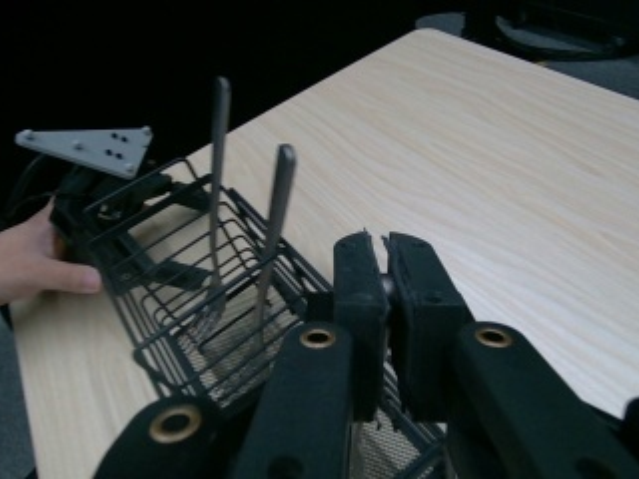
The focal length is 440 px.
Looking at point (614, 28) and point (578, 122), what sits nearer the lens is point (578, 122).
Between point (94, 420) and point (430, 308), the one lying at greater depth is point (94, 420).
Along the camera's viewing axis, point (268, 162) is 481 millimeters out.
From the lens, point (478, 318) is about 305 millimeters away.
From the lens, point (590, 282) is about 303 millimeters away.
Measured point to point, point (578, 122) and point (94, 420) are 494 millimeters apart.
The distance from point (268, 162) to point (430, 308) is 423 millimeters.
